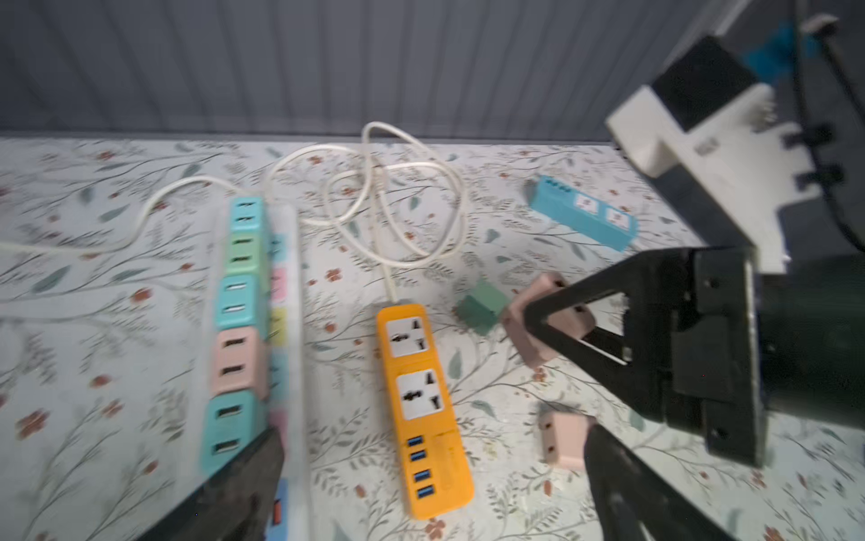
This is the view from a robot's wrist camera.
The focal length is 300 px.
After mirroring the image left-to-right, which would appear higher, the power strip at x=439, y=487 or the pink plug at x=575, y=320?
The pink plug.
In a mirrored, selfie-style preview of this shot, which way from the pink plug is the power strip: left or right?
Right.
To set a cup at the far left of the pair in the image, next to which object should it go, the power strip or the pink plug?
The power strip.
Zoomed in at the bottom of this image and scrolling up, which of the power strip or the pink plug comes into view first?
The power strip.
